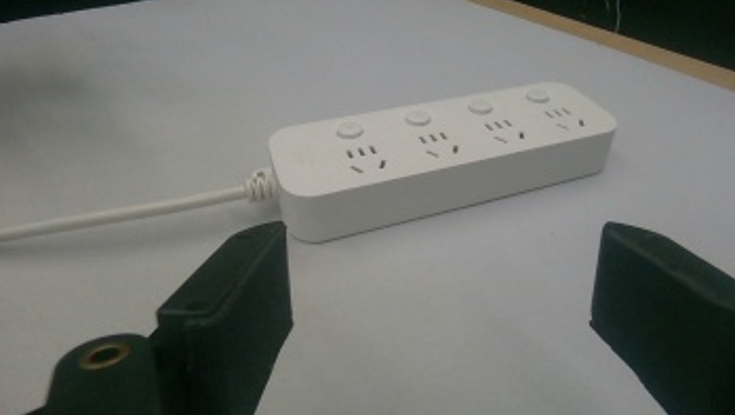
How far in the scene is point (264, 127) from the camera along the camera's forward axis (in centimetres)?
32.5

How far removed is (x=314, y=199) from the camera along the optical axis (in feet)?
0.721

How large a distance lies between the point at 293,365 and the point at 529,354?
98 millimetres

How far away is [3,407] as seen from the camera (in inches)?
6.86

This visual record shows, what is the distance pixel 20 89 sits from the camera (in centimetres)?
36.7

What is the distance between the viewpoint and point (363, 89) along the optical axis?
1.203 ft

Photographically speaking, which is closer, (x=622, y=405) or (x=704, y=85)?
(x=622, y=405)

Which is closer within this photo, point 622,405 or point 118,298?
point 622,405

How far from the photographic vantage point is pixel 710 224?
0.811 feet

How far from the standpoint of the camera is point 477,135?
25.7 cm

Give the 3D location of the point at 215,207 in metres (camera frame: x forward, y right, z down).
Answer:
(0.260, -0.084, 0.000)

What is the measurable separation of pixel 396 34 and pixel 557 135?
251 mm

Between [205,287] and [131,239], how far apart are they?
0.632 ft

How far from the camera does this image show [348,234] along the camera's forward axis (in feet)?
0.787

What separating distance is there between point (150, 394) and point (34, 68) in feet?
1.449

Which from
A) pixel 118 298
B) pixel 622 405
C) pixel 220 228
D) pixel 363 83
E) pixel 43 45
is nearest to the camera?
pixel 622 405

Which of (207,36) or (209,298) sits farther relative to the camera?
(207,36)

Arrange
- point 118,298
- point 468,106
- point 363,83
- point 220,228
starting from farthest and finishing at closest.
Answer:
1. point 363,83
2. point 468,106
3. point 220,228
4. point 118,298

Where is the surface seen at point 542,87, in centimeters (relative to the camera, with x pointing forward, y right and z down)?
(30.3, 11.7, -8.1)

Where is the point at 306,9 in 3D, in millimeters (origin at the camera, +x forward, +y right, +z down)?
(513, -66, -218)

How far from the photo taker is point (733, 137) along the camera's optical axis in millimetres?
314

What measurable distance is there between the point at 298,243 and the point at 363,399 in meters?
0.091

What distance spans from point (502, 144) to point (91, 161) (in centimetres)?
25.1
